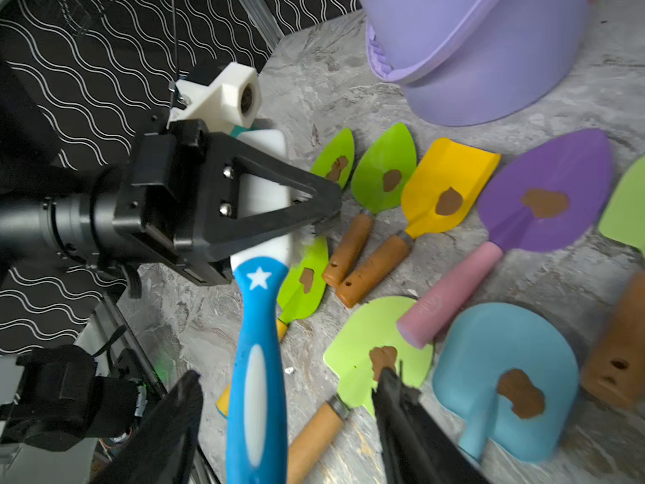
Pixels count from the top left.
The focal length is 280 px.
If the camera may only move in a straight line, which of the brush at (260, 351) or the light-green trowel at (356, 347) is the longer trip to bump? The light-green trowel
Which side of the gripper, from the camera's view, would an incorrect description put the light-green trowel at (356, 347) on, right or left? Left
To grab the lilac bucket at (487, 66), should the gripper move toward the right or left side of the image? Right
